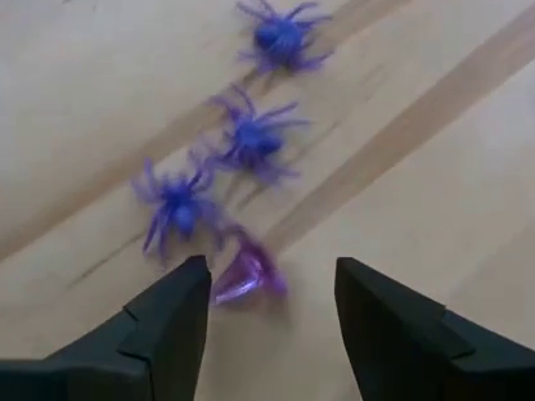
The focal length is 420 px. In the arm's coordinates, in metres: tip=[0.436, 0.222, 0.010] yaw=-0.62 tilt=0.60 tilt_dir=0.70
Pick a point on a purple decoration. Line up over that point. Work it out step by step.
Purple decoration: at (252, 274)
Going straight down, the gripper lands at: (265, 281)
Error right in the picture ≈ -0.004 m
Error up in the picture ≈ 0.002 m
Picture right, in the arm's axes = (cos(yaw), sin(yaw)) = (cos(-0.62), sin(-0.62)) = (0.814, -0.581)
Picture up, in the arm's axes = (-sin(yaw), cos(yaw)) = (0.581, 0.814)
Move = error right × picture right + error up × picture up = -0.004 × (0.814, -0.581) + 0.002 × (0.581, 0.814) = (-0.002, 0.004) m
Target = tip + move = (0.436, 0.222) + (-0.002, 0.004) = (0.434, 0.226) m
Length of the move = √((-0.002)² + 0.004²) = 0.004 m
Already lined up (within 0.02 m)? 0.004 < 0.02, so yes
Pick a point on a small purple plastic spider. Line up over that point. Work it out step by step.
Small purple plastic spider: at (283, 41)
Going straight down, the gripper lands at: (265, 281)
Error right in the picture ≈ 0.006 m
Error up in the picture ≈ 0.076 m
Picture right, in the arm's axes = (cos(yaw), sin(yaw)) = (cos(-0.62), sin(-0.62)) = (0.814, -0.581)
Picture up, in the arm's axes = (-sin(yaw), cos(yaw)) = (0.581, 0.814)
Move = error right × picture right + error up × picture up = 0.006 × (0.814, -0.581) + 0.076 × (0.581, 0.814) = (0.049, 0.058) m
Target = tip + move = (0.436, 0.222) + (0.049, 0.058) = (0.485, 0.280) m
Length of the move = √(0.049² + 0.058²) = 0.076 m
Already lined up (within 0.02 m)? 0.076 ≥ 0.02, so no
